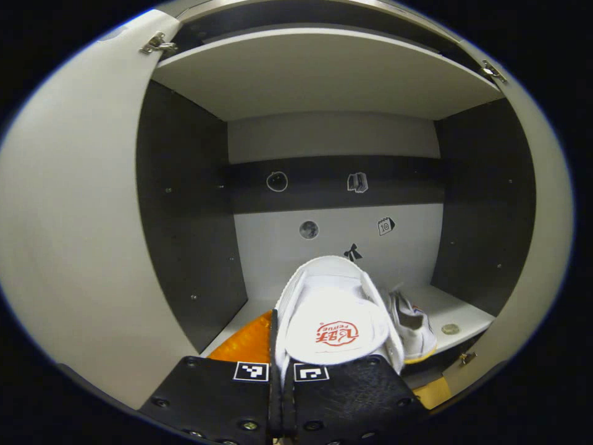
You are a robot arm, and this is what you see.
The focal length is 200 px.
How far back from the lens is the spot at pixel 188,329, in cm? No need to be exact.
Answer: 18 centimetres
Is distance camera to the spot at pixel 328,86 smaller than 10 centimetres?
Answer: No
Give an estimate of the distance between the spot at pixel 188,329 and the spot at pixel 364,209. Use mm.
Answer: 381 millimetres
